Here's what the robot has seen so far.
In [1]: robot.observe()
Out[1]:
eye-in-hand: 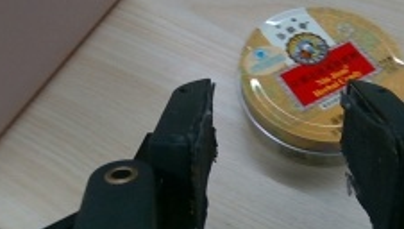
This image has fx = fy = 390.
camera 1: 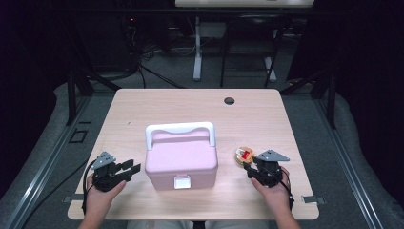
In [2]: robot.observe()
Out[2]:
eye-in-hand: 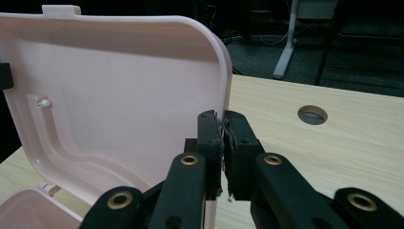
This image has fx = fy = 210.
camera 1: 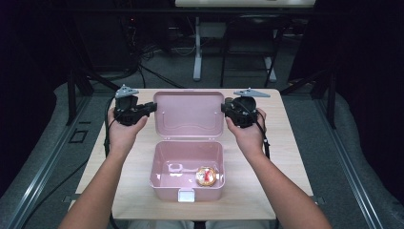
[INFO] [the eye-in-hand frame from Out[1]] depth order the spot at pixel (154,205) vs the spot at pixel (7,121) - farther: The spot at pixel (7,121)
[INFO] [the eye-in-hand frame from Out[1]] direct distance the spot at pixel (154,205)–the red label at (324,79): 0.11 metres
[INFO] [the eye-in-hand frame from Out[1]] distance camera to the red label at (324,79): 0.15 metres
